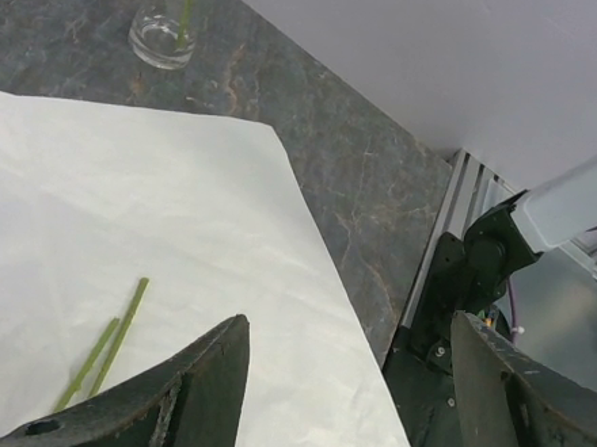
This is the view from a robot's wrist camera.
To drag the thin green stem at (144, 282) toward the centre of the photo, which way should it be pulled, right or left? Right.
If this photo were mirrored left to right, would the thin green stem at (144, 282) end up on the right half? Yes.
